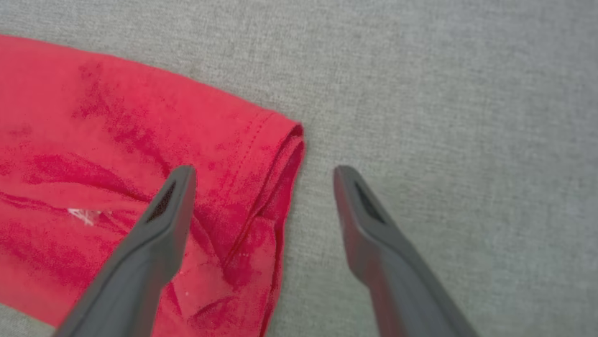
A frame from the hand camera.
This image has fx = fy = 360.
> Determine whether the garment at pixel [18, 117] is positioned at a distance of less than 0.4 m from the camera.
yes
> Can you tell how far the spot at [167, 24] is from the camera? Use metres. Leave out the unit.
0.177
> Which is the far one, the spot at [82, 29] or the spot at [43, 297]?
spot at [82, 29]
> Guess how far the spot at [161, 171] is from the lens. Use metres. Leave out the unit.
0.156
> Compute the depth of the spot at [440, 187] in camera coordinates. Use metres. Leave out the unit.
0.160
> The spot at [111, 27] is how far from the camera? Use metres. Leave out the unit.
0.179
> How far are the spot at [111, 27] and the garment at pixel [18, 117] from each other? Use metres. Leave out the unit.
0.067
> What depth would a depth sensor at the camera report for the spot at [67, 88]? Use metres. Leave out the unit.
0.157
